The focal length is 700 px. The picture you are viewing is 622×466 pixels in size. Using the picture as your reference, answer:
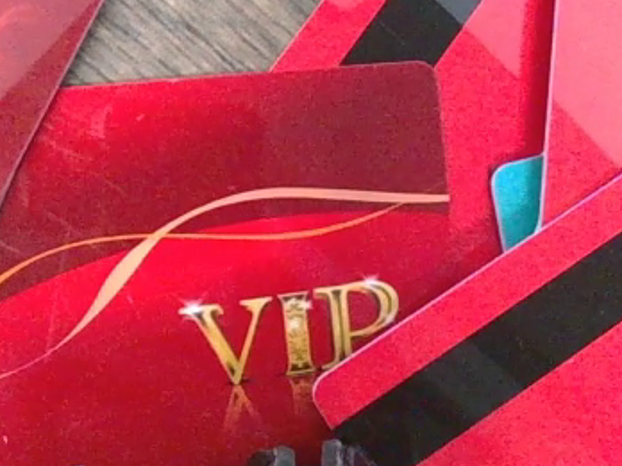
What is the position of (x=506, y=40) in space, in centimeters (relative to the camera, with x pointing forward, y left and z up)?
(9.9, -2.8, 2.7)

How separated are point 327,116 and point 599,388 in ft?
0.179

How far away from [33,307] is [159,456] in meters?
0.025

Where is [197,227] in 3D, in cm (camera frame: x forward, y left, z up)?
(9.0, 1.5, 0.1)

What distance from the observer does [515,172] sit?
0.325ft

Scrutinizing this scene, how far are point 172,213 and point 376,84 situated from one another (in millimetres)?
33

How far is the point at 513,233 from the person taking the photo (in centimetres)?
9.9

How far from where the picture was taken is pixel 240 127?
91 mm

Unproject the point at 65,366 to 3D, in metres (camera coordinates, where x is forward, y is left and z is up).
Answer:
(0.088, 0.031, -0.017)

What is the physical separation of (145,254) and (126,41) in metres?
0.027

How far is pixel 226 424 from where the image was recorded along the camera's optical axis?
93mm

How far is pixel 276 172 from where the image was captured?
9.3cm

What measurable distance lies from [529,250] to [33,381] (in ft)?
0.222

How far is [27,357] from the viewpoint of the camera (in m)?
0.087

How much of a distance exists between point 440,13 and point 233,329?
0.052 m

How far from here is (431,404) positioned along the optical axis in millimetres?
96

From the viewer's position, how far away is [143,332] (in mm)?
89

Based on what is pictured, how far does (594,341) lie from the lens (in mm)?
99
